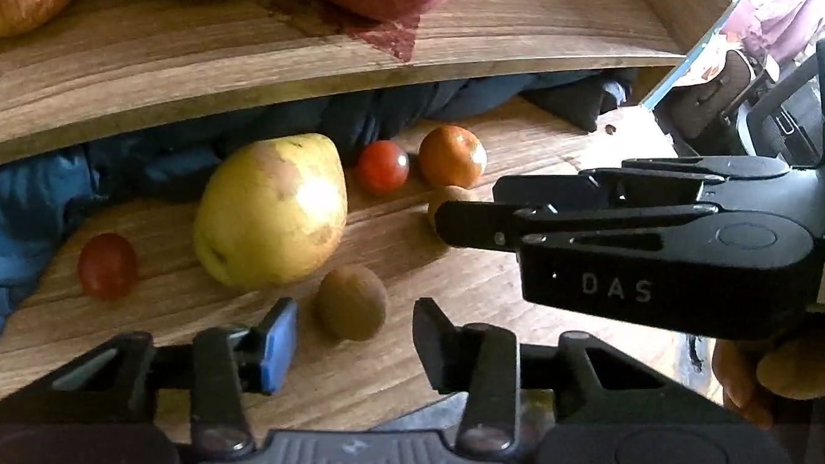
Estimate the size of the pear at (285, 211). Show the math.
Physical size ≈ 5.5 cm
Edge pixels: (193, 225), (347, 202)
Size in the image = sqrt((347 - 193)^2 + (225 - 202)^2) = 156 px
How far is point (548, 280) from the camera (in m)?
0.11
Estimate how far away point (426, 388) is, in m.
0.17
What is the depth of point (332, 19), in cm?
16.3
